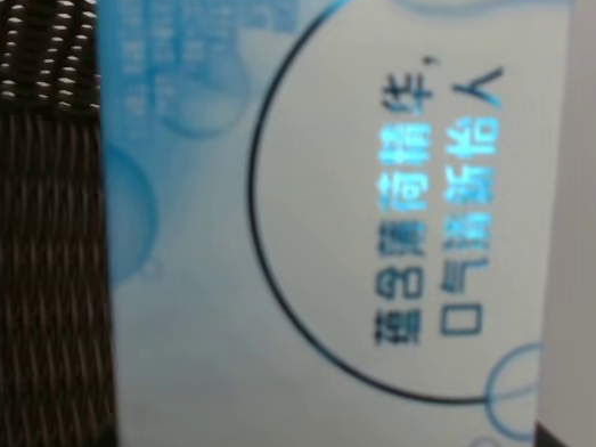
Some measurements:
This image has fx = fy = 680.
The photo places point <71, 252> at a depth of 252 mm.
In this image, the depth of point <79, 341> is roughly 247 mm.
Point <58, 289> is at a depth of 247 mm.
